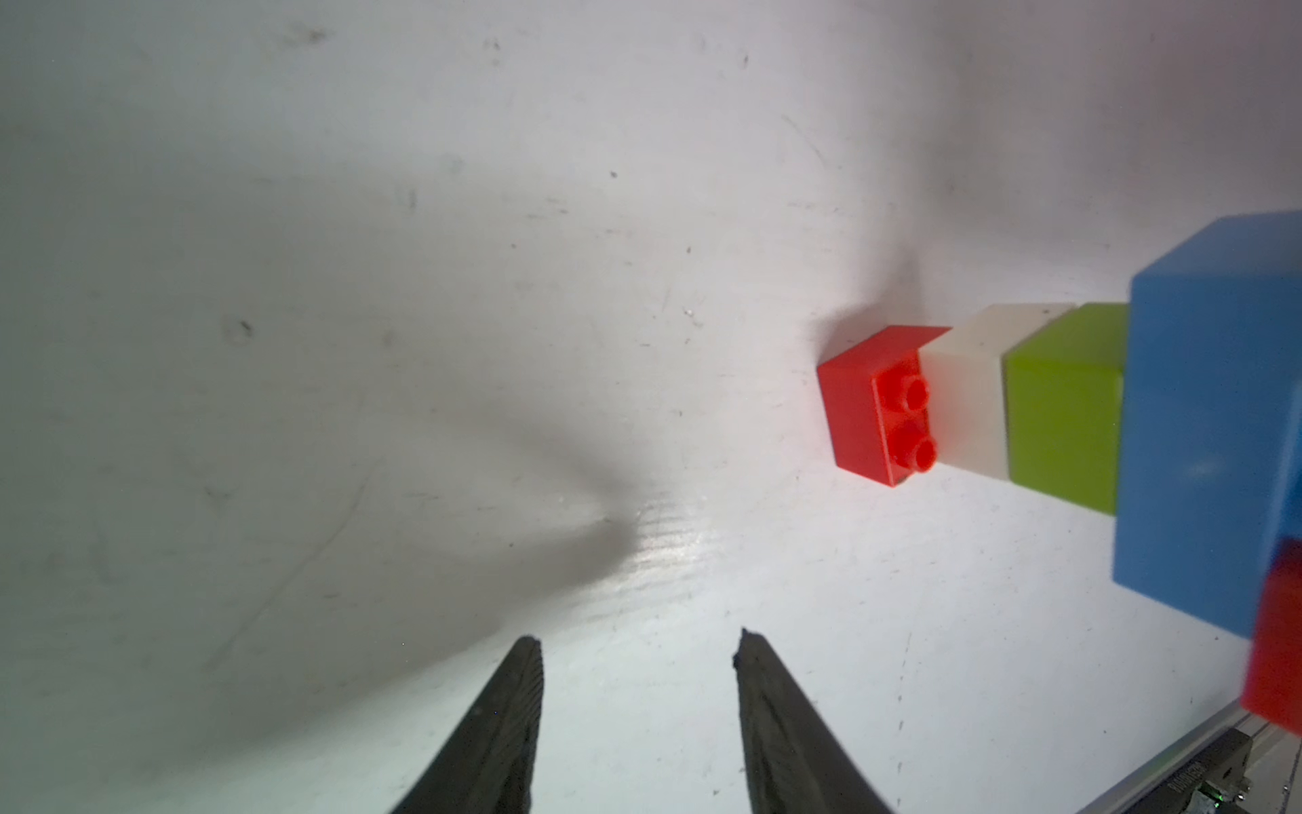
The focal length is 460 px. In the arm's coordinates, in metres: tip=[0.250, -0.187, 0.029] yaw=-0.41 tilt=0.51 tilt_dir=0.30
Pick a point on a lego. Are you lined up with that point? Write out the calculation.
Lego: at (875, 385)
Where the gripper would land: (613, 605)
Offset right in the image: about 0.061 m
Offset up in the image: about 0.051 m
Image right, in the arm's axes = (cos(yaw), sin(yaw)) = (cos(-0.41), sin(-0.41)) = (0.917, -0.399)
Image up, in the arm's axes = (-sin(yaw), cos(yaw)) = (0.399, 0.917)
Move = offset right * image right + offset up * image up = 0.061 * (0.917, -0.399) + 0.051 * (0.399, 0.917) = (0.076, 0.022) m
New position = tip + move = (0.250, -0.187) + (0.076, 0.022) = (0.326, -0.165) m
Length of the move = sqrt(0.076^2 + 0.022^2) = 0.079 m
Lined up (within 0.02 m)? 0.079 >= 0.02, so no
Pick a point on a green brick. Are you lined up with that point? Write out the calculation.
Green brick: at (1064, 371)
Where the gripper would land: (613, 605)
Offset right in the image: about 0.074 m
Offset up in the image: about 0.056 m
Image right, in the arm's axes = (cos(yaw), sin(yaw)) = (cos(-0.41), sin(-0.41)) = (0.917, -0.399)
Image up, in the arm's axes = (-sin(yaw), cos(yaw)) = (0.399, 0.917)
Move = offset right * image right + offset up * image up = 0.074 * (0.917, -0.399) + 0.056 * (0.399, 0.917) = (0.090, 0.022) m
New position = tip + move = (0.250, -0.187) + (0.090, 0.022) = (0.340, -0.165) m
Length of the move = sqrt(0.090^2 + 0.022^2) = 0.093 m
Lined up (within 0.02 m)? 0.093 >= 0.02, so no
